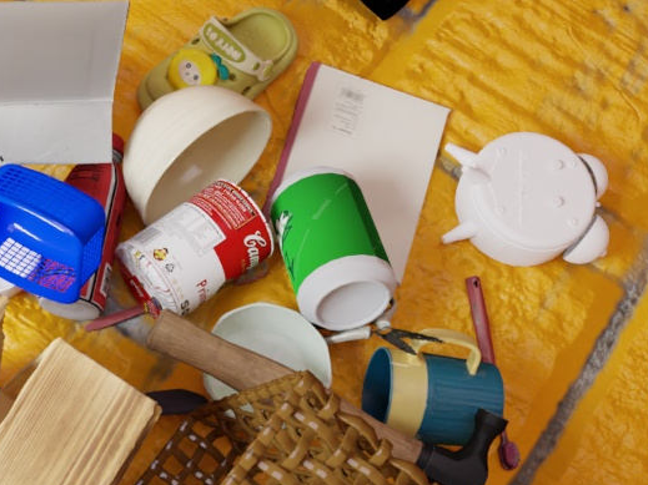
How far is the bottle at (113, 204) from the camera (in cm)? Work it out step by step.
Opposite edges: (115, 135), (72, 321)
Real size across the view ~ 17.6 cm
Apparent size = sqrt((115 - 72)**2 + (321 - 135)**2) = 191 px
Focal length ~ 1150 px
Distance = focal length * real size / apparent size = 1150 * 17.6 / 191 = 106.0 cm
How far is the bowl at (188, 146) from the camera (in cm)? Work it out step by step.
Opposite edges: (124, 181), (270, 114)
Real size across the view ~ 14.7 cm
Apparent size = sqrt((270 - 124)**2 + (181 - 114)**2) = 161 px
Distance = focal length * real size / apparent size = 1150 * 14.7 / 161 = 105.0 cm
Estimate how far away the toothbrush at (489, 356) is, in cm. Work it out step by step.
Opposite edges: (469, 276), (512, 469)
Real size across the view ~ 18.7 cm
Apparent size = sqrt((512 - 469)**2 + (469 - 276)**2) = 198 px
Distance = focal length * real size / apparent size = 1150 * 18.7 / 198 = 108.6 cm
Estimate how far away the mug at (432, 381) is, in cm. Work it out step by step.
Opposite edges: (362, 389), (504, 389)
Real size across the view ~ 12.6 cm
Apparent size = 504 - 362 = 142 px
Distance = focal length * real size / apparent size = 1150 * 12.6 / 142 = 102.0 cm
